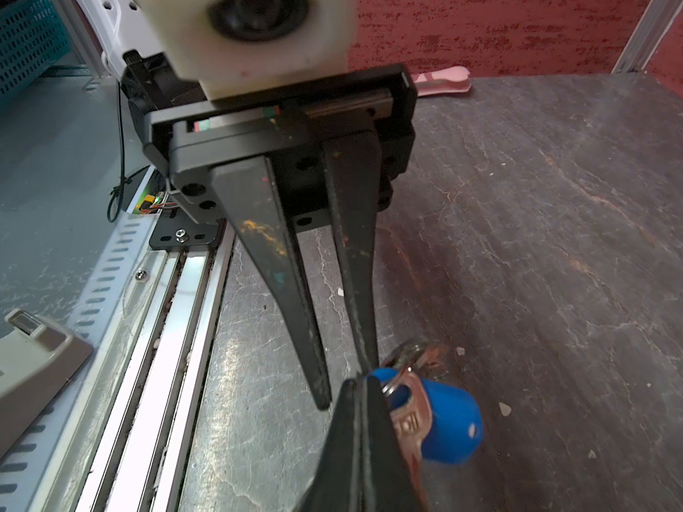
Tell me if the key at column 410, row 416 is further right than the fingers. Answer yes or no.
yes
